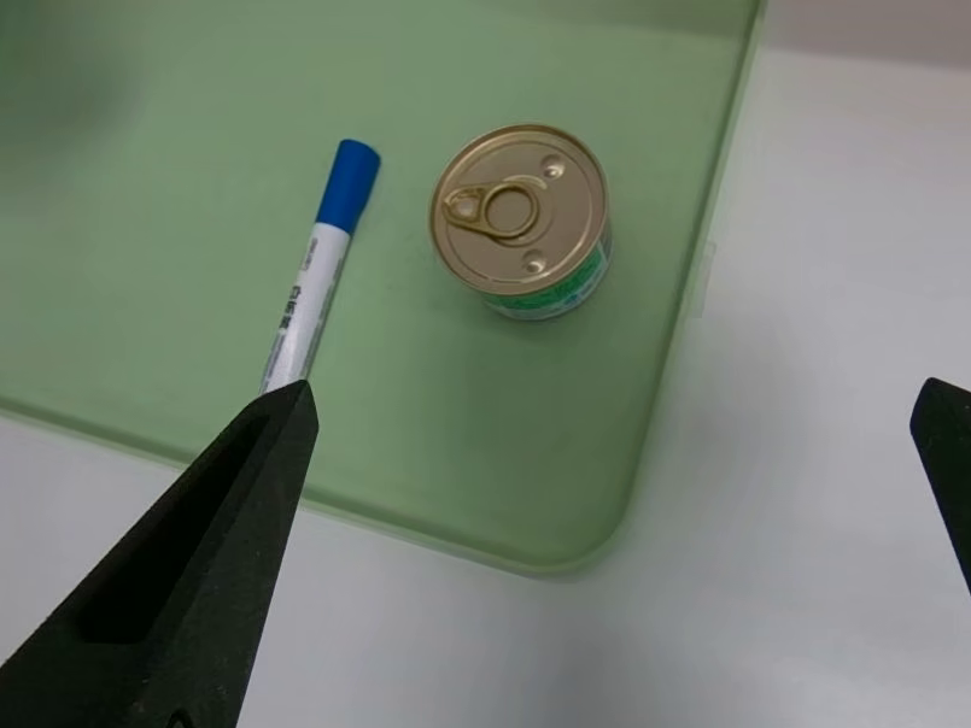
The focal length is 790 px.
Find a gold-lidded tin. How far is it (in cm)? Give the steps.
Position in the image: (519, 200)
Opposite edges: (461, 151), (595, 286)
Apparent size = √((595 − 461)² + (286 − 151)²) = 190 px
Physical size ≈ 7.0 cm
Distance = focal length × physical size / apparent size = 790 × 7.0 / 190 = 29.1 cm
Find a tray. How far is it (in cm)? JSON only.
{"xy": [80, 299], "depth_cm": 36.1}
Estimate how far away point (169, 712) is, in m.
0.075
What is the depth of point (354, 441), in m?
0.320
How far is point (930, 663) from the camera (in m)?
0.263
